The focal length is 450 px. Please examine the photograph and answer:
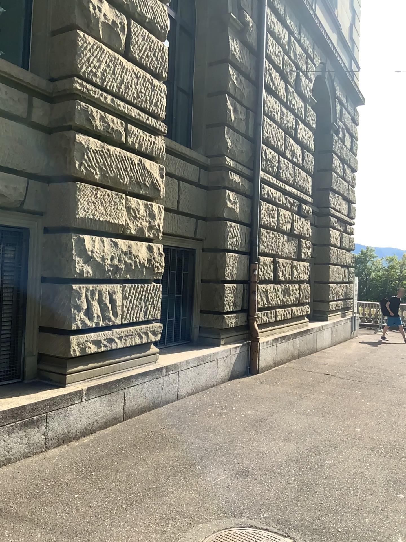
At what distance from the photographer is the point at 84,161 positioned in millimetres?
4586

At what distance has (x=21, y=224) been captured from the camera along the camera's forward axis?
436 cm

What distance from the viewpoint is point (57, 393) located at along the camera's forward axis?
13.6ft

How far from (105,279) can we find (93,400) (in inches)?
49.5

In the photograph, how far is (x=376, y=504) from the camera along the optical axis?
3480 millimetres

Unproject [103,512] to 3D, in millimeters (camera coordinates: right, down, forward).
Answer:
(-673, 1685, 3084)

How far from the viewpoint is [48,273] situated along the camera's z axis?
4621 mm

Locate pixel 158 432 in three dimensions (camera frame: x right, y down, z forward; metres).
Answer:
(-0.45, 1.71, 4.63)

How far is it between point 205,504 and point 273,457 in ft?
3.73

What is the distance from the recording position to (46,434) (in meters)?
4.01

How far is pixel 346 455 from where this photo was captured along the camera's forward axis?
4.37 meters

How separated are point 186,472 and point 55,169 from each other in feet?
10.4

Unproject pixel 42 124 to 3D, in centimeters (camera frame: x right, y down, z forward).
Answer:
(-162, -142, 459)

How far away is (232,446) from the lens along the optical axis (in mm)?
4418

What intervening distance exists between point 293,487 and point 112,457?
61.4 inches

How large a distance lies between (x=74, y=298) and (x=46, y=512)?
2028mm

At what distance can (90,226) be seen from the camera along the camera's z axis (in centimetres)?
468
